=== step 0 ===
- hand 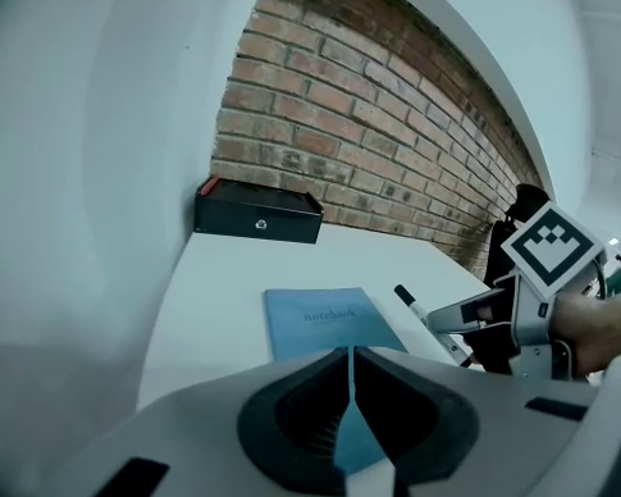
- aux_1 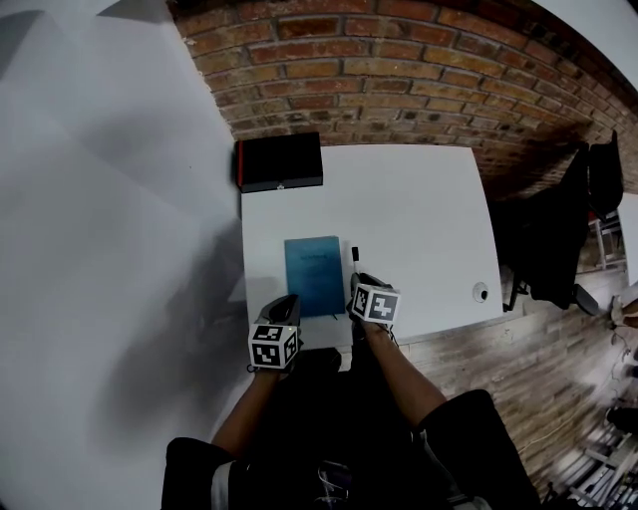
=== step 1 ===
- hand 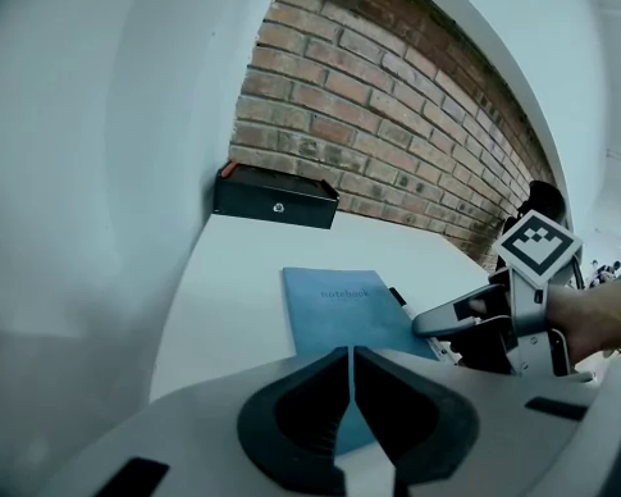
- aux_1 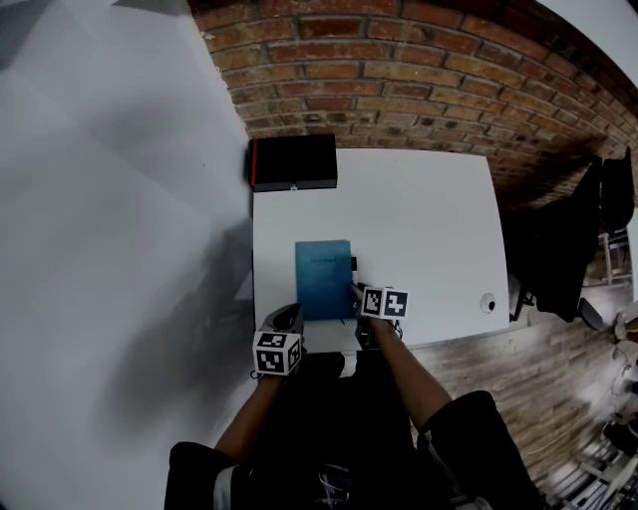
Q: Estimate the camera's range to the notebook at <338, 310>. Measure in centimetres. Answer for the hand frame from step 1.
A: 21.6 cm
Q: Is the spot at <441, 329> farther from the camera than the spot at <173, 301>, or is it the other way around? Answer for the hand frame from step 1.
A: the spot at <173, 301>
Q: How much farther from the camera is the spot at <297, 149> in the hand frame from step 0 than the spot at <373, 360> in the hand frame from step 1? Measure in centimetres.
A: 37.2 cm
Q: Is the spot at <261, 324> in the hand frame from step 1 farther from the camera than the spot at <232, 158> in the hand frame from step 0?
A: no
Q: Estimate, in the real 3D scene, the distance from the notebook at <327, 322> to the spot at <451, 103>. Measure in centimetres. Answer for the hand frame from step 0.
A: 77.5 cm
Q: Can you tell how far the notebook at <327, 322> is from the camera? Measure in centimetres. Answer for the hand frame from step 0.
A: 22.4 cm
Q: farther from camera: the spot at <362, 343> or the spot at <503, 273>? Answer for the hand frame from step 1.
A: the spot at <362, 343>
